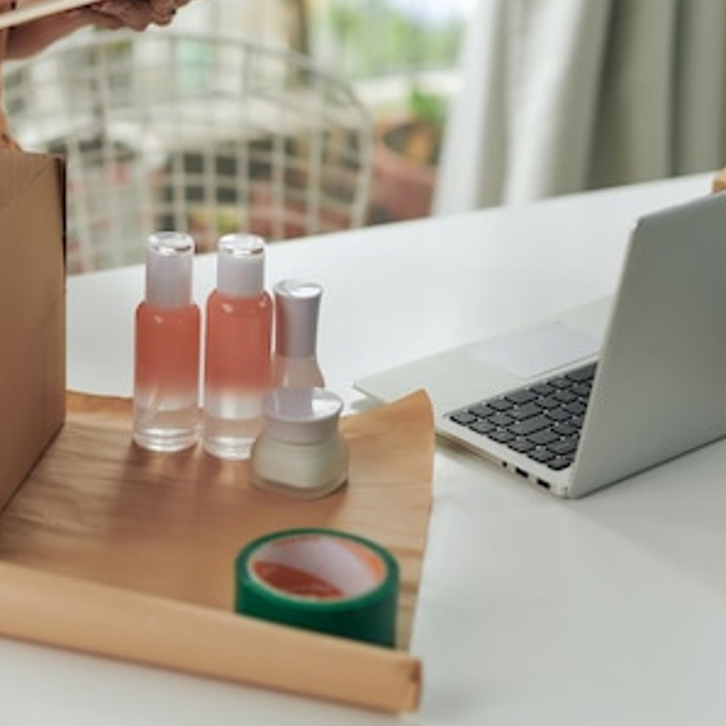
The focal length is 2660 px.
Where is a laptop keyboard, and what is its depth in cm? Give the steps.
Pixel: (534, 417)
Opposite edges: (451, 420), (585, 408)
Size in pixels = √((585 - 451)² + (420 - 408)²) = 135 px
True size ≈ 9.3 cm
Distance = focal length × true size / size in pixels = 2660 × 9.3 / 135 = 183.2 cm
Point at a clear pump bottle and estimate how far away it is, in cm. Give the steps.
Pixel: (237, 349)
Opposite edges: (230, 459), (244, 235)
Size in pixels = √((244 - 230)² + (459 - 235)²) = 224 px
True size ≈ 15.0 cm
Distance = focal length × true size / size in pixels = 2660 × 15.0 / 224 = 178.1 cm
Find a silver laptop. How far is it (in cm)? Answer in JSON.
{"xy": [688, 330], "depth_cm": 175.1}
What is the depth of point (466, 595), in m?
1.65
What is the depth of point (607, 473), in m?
1.77
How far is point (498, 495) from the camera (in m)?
1.77
